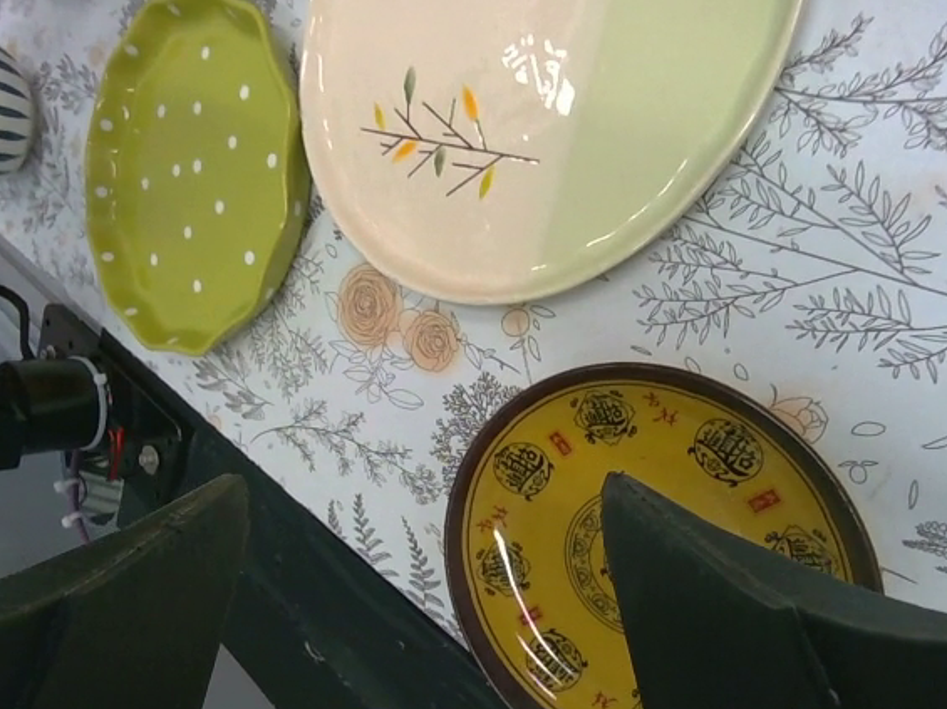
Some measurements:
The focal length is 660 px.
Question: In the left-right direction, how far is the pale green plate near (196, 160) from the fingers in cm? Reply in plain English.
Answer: I need to move sideways to line up with the pale green plate near (196, 160), and the move is 13.0 centimetres left.

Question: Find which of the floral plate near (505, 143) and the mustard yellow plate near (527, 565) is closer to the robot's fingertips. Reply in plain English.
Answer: Checking the floral plate near (505, 143) against the mustard yellow plate near (527, 565), the one nearer my gripper is the mustard yellow plate.

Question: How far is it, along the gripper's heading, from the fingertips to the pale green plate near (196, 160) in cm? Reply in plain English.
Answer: Along where the gripper points, the separation between its tips and the pale green plate near (196, 160) is 25.8 centimetres.

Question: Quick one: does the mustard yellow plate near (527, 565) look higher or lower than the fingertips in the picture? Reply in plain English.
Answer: In the picture, the mustard yellow plate near (527, 565) appears lower than the fingertips.

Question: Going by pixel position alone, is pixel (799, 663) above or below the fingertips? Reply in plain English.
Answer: In the photo, pixel (799, 663) is below the fingertips.

